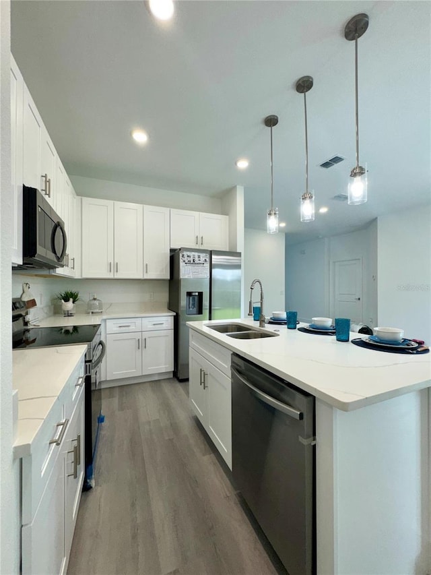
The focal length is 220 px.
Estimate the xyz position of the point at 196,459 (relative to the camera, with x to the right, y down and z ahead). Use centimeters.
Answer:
(-14, 129, 169)

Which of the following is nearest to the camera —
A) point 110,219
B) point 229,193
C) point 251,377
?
point 251,377

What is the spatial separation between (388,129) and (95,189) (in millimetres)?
3653

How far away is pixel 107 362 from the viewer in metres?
2.82

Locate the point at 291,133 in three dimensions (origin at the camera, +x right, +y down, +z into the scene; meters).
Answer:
(0.77, -1.56, 2.28)

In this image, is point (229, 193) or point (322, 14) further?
point (229, 193)

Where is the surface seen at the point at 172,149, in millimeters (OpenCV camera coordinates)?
(-490, -1573, 2576)

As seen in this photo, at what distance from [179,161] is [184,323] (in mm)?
2078

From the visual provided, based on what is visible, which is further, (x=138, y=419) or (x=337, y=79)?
(x=138, y=419)

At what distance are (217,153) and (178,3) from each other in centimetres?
147

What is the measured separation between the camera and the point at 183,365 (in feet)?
10.1

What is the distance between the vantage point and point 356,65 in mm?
1433

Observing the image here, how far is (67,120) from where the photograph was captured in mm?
2094

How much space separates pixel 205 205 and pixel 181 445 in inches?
137

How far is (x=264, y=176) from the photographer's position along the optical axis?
10.5ft

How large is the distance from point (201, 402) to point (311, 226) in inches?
214

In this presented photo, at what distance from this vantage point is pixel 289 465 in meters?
0.89

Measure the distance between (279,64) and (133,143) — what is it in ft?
5.26

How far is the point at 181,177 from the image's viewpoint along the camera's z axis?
326 cm

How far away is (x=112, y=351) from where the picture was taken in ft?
9.34

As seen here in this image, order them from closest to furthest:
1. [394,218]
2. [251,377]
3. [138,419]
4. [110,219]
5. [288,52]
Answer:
[251,377] → [288,52] → [138,419] → [110,219] → [394,218]

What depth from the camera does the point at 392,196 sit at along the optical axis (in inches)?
156

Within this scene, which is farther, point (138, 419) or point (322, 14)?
point (138, 419)
